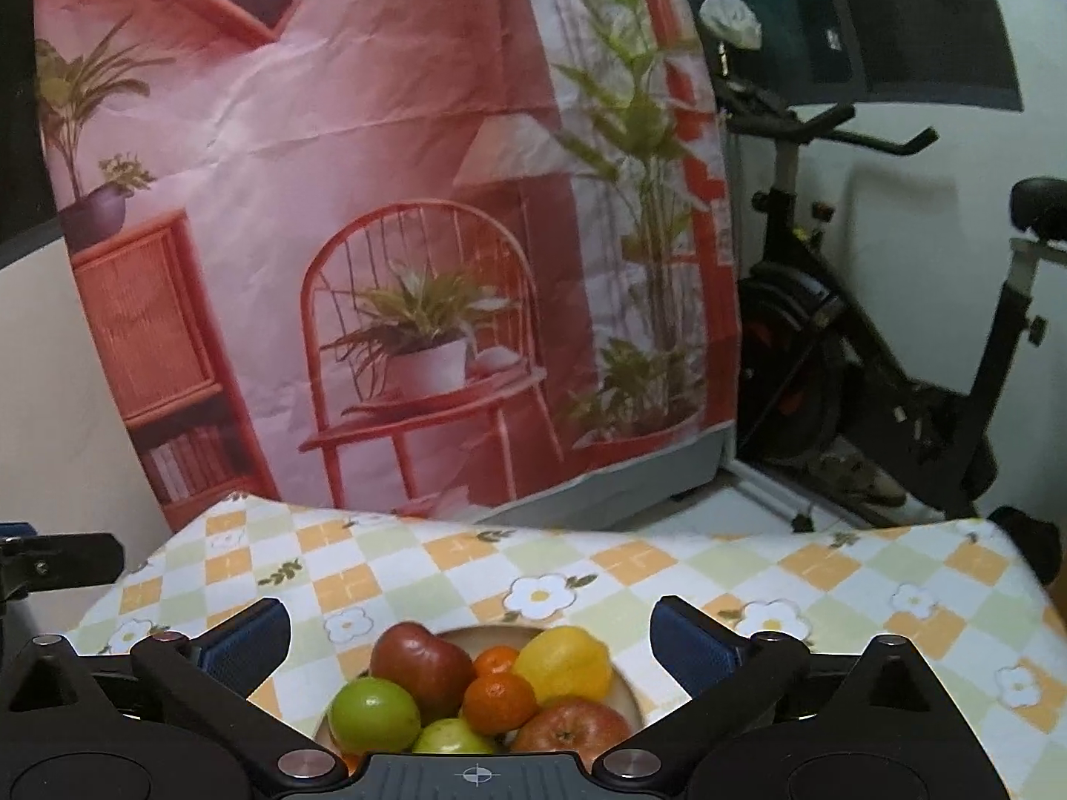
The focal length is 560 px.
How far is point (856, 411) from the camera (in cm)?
99.6
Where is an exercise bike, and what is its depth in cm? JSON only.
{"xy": [819, 377], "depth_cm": 103.1}
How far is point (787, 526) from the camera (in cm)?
114.3
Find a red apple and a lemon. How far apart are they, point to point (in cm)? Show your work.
Red apple: at (411, 658), depth ≈ 30.4 cm
Lemon: at (563, 660), depth ≈ 28.7 cm
Gap in the image plane ≈ 8.5 cm
Depth gap = 30.4 - 28.7 = 1.7 cm
Straight-line distance = √(gap in the image plane² + depth gap²) = √(8.5² + 1.7²) = 8.7 cm
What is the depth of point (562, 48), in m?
0.771
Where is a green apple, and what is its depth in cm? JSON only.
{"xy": [374, 714], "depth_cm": 26.1}
